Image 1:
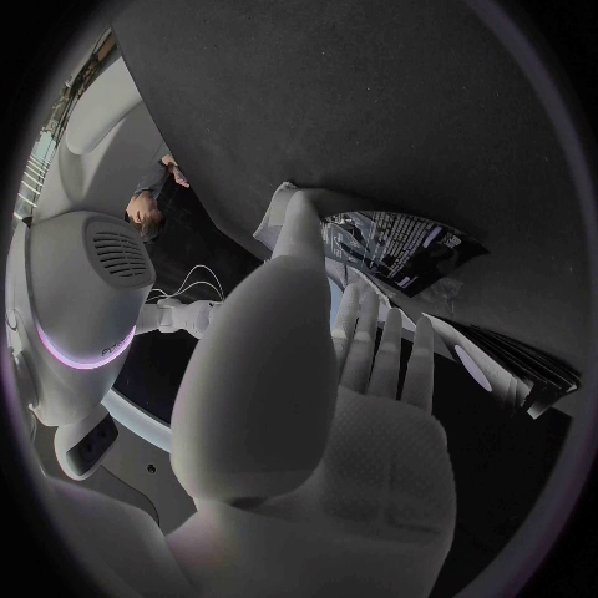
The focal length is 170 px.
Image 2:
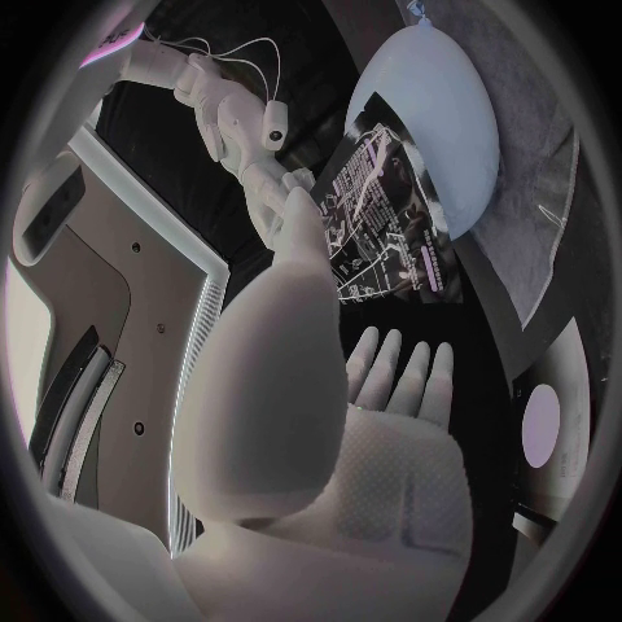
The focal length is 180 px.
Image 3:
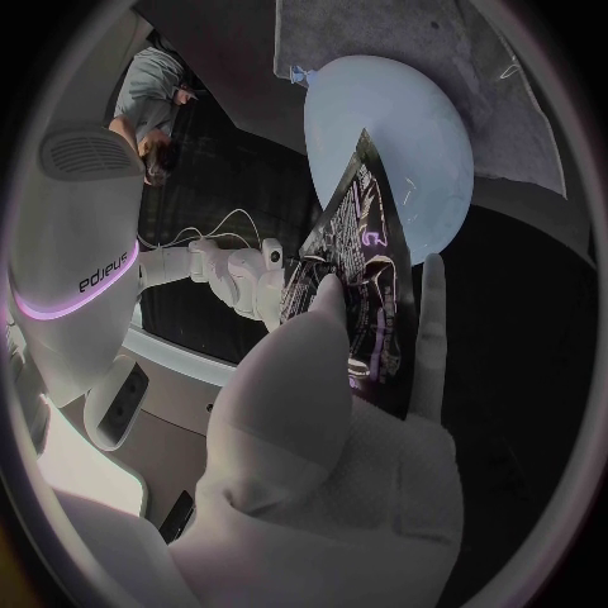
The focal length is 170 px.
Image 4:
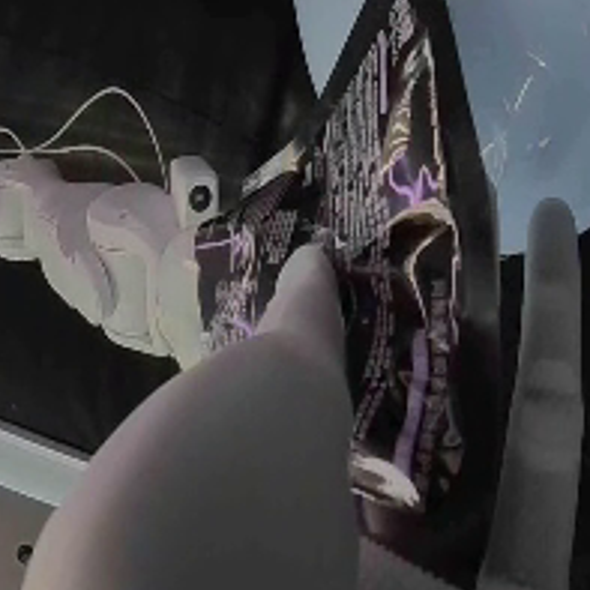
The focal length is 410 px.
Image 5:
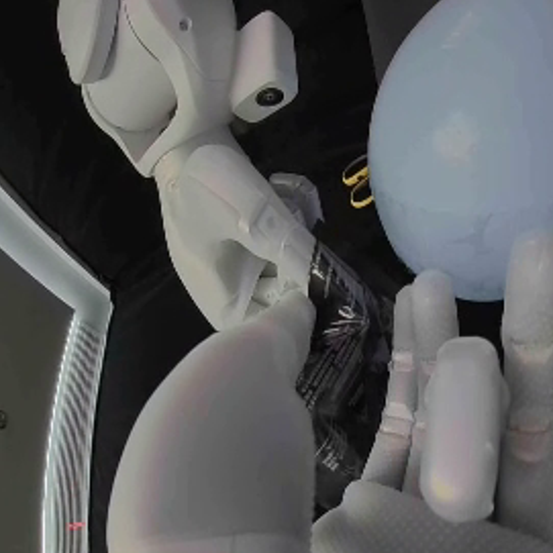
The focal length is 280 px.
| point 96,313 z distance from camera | 1.307 m |
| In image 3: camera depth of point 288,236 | 1.120 m |
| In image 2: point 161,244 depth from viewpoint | 1.035 m |
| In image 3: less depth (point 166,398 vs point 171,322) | point 166,398 |
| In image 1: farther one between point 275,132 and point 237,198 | point 237,198 |
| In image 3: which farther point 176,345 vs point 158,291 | point 176,345 |
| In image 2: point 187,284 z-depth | 1.179 m |
